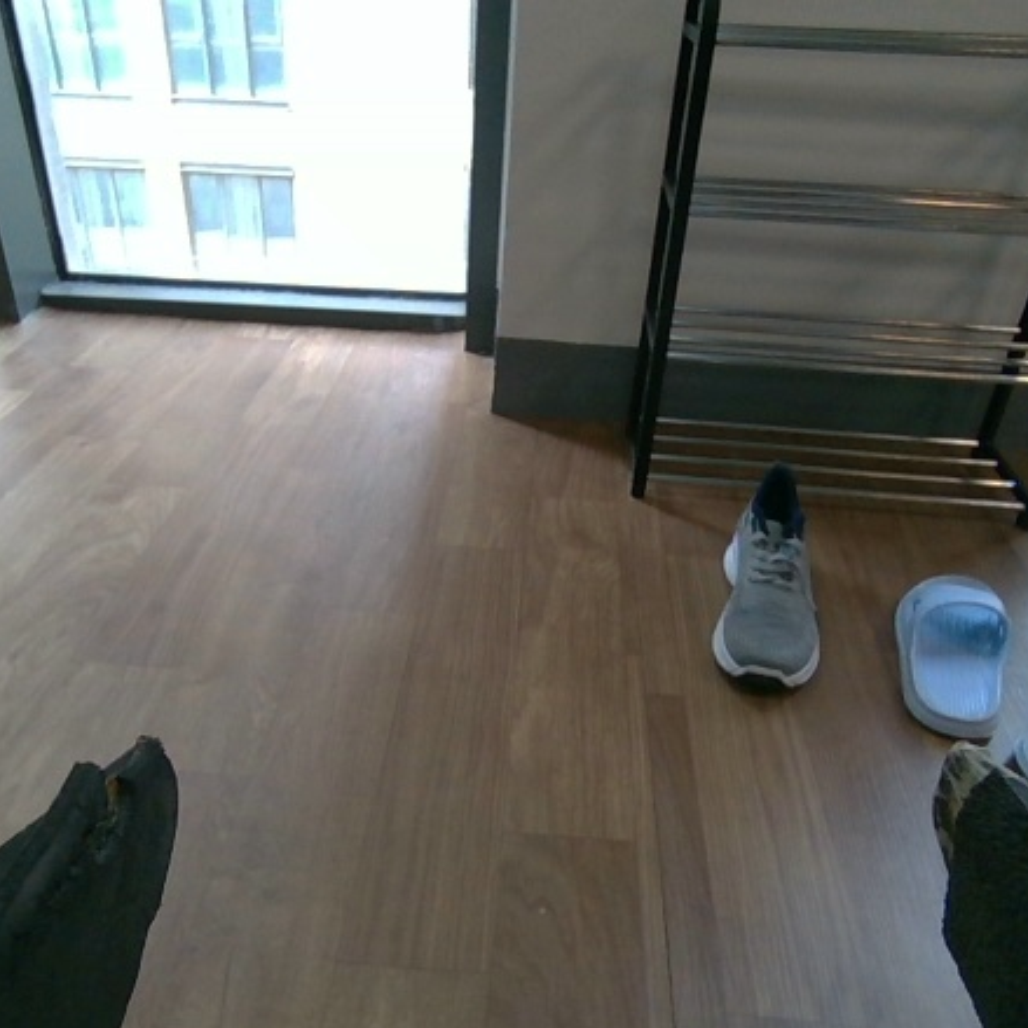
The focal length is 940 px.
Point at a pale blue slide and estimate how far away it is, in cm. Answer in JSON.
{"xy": [954, 654], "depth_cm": 86.0}
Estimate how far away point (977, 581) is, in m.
0.923
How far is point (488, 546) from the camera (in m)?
1.069
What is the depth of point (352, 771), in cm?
78.4
